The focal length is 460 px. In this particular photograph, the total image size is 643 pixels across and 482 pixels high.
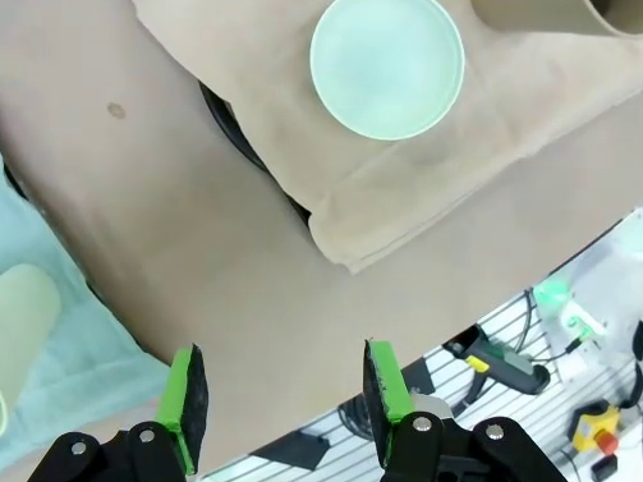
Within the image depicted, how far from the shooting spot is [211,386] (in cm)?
43.8

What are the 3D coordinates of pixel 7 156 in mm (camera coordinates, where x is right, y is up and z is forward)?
(-276, 74, 339)

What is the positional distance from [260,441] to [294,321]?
0.15m

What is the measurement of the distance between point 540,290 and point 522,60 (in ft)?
1.23

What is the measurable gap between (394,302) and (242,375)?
16.4 centimetres

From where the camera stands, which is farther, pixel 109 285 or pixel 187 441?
pixel 109 285

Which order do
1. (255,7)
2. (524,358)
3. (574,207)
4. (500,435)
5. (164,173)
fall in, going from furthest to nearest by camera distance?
(524,358)
(574,207)
(164,173)
(255,7)
(500,435)

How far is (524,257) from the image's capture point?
0.44 meters

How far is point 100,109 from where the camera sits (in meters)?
0.34

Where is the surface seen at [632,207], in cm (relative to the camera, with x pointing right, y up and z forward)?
(35.6, 3.8, 44.9)

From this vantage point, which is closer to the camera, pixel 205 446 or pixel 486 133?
pixel 486 133

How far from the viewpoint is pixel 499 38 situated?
36.6cm

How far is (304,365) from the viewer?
0.44 meters

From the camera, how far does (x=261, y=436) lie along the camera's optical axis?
1.532 feet

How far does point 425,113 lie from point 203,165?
181mm

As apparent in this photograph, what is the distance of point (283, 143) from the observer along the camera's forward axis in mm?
362

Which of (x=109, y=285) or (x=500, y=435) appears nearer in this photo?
(x=500, y=435)

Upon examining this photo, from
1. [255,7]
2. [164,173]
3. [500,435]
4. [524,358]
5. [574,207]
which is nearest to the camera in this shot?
[500,435]

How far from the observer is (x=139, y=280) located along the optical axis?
0.39 m

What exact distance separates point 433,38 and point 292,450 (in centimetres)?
58.6

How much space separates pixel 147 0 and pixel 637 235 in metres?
0.73

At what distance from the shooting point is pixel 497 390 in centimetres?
68.4

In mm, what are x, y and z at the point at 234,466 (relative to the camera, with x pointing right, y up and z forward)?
(-133, -346, 650)
